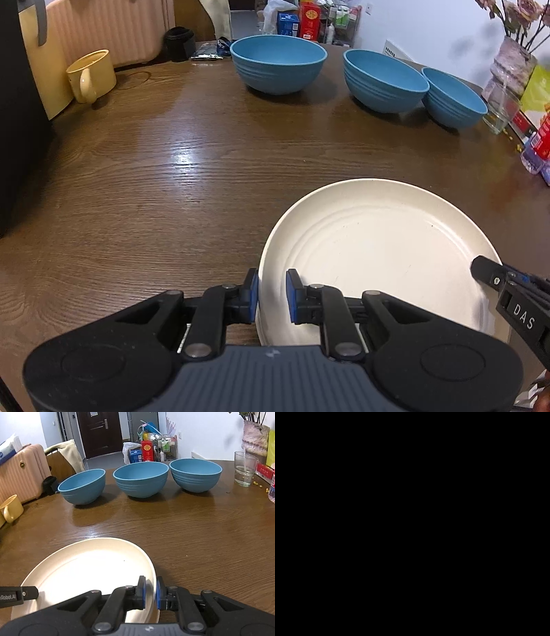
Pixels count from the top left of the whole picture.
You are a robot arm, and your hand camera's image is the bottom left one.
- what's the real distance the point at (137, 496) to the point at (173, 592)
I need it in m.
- 0.335 m
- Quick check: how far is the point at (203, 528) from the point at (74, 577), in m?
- 0.253 m
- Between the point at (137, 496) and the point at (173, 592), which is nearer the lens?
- the point at (173, 592)
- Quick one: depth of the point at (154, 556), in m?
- 0.264 m
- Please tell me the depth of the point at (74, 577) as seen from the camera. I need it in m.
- 0.198 m
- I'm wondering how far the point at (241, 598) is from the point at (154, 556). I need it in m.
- 0.160 m
